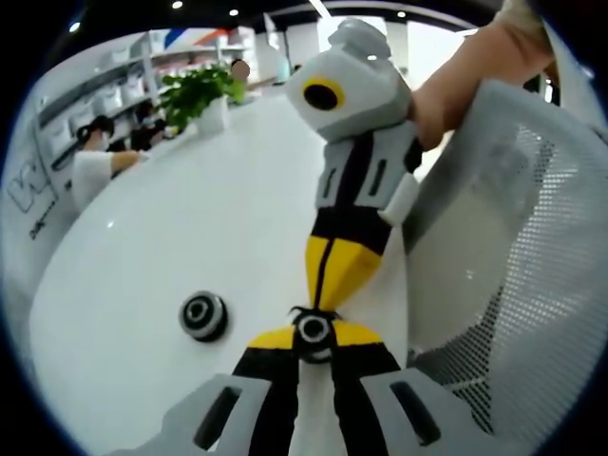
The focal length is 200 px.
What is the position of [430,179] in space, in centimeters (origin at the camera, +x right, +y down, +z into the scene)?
(13.0, -5.9, 18.5)

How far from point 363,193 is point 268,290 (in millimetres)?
112

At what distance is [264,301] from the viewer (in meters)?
0.159

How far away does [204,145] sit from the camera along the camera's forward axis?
524 millimetres

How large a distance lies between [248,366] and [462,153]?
0.755 ft

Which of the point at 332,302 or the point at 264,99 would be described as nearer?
the point at 332,302

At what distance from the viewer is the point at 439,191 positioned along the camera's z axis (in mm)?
180

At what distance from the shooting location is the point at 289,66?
1.461m

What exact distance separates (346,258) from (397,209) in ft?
0.131

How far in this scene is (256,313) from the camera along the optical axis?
0.153m

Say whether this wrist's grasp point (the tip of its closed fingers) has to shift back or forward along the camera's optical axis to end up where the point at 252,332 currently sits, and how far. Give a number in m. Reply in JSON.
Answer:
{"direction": "forward", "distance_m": 0.025}

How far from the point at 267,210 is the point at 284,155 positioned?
6.57 inches

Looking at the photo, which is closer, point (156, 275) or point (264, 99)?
point (156, 275)

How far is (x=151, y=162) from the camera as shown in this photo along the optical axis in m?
0.570

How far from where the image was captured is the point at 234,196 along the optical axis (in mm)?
279

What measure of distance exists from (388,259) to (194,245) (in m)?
0.216

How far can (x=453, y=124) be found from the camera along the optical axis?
5.53 inches

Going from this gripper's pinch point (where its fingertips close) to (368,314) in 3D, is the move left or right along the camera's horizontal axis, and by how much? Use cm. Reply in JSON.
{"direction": "right", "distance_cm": 4.1}

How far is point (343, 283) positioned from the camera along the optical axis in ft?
0.368

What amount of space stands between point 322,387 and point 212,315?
0.316 ft

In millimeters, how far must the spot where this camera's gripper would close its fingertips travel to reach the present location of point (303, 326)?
12

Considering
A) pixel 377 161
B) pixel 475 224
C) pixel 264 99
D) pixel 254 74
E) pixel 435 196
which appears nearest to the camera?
pixel 377 161

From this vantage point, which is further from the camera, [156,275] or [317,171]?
[317,171]

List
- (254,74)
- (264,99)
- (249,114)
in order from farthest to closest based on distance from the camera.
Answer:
(254,74) → (264,99) → (249,114)

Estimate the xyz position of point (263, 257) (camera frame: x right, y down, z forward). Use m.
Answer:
(-0.046, 0.024, 0.193)

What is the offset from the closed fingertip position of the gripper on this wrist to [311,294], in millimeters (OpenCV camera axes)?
(-3, -18, 12)

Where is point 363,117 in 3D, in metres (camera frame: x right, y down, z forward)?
(0.034, -0.075, 0.112)
